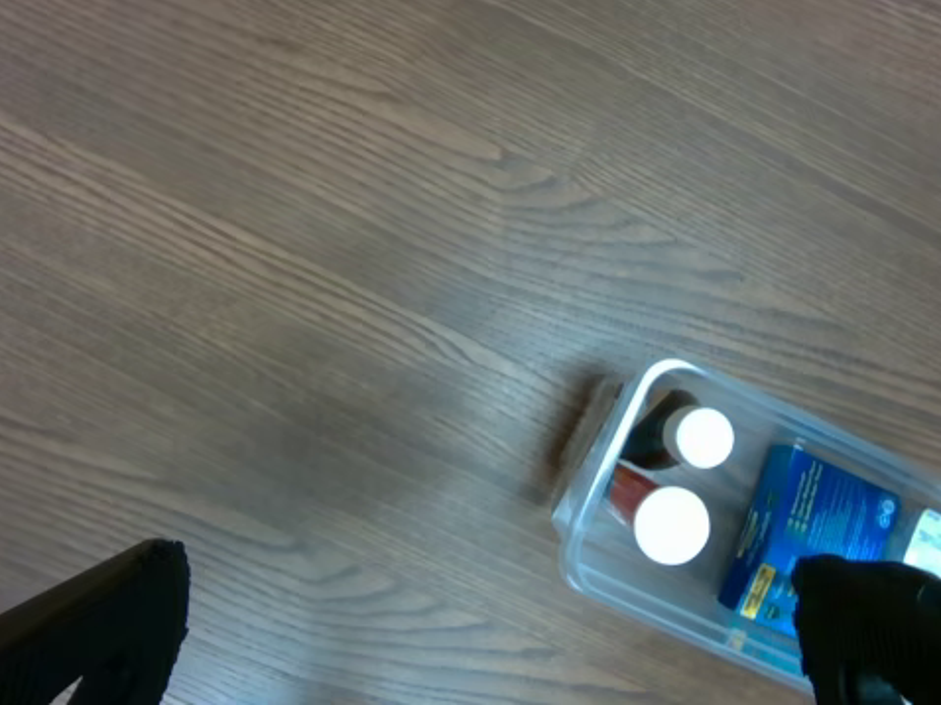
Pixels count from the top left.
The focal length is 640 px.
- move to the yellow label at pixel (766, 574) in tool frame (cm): right 17.0, down 22.3 and forward 22.2
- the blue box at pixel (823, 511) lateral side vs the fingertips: right
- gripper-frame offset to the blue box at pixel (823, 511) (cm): right 21.0, down 19.5 and forward 24.7
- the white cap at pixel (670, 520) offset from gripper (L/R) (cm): right 8.0
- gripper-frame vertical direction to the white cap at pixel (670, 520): down
